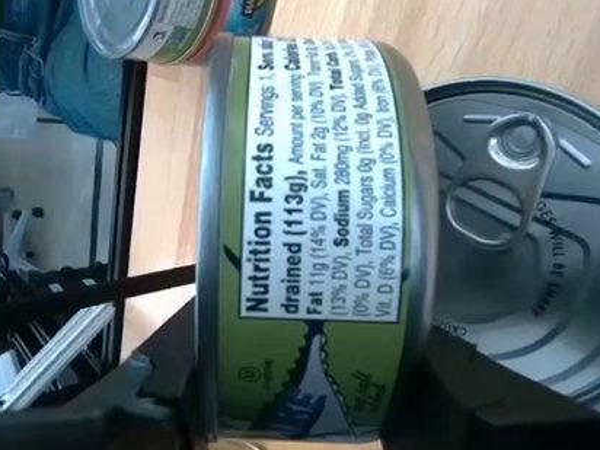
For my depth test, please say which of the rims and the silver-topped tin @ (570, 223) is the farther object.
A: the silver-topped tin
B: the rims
A
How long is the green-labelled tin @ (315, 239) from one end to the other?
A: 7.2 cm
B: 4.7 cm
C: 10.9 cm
A
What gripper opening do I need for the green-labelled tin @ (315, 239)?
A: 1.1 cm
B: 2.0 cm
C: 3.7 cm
C
